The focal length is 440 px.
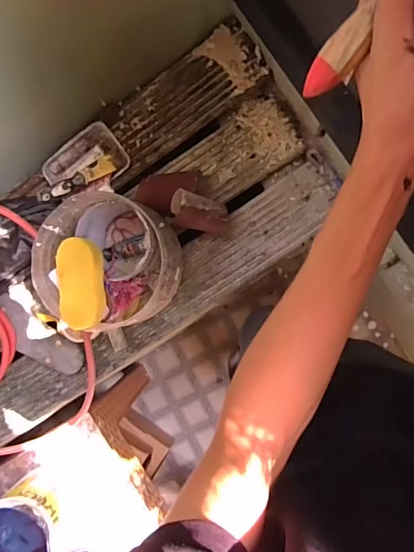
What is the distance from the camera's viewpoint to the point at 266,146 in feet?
3.113

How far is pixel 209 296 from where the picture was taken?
0.961 metres

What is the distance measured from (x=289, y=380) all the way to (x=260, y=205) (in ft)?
2.130

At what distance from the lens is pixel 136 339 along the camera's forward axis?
0.984m

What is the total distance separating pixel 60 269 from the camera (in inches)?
30.83

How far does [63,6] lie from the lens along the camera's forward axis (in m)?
0.674

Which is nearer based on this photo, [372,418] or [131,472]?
[372,418]

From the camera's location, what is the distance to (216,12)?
0.892 metres

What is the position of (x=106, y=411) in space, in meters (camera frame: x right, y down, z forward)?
(-0.266, 0.356, 1.168)

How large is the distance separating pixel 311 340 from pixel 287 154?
0.684 metres

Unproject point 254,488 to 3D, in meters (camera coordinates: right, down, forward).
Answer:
(0.033, 0.151, 0.314)

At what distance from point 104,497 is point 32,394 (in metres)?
0.299

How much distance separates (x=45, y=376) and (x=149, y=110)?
2.117 feet

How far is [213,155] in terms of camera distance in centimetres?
96.9

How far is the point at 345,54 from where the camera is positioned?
0.284m

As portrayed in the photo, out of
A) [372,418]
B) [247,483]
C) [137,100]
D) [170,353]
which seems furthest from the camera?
[170,353]

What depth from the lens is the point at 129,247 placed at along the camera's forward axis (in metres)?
0.921

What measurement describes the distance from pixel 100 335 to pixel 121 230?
9.66 inches

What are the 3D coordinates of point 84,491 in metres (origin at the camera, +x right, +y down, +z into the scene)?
(-0.292, 0.512, 1.055)

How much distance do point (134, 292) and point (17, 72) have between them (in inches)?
16.86

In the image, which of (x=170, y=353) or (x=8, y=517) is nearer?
(x=8, y=517)

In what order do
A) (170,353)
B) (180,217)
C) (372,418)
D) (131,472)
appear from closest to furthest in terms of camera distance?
(372,418) → (180,217) → (131,472) → (170,353)
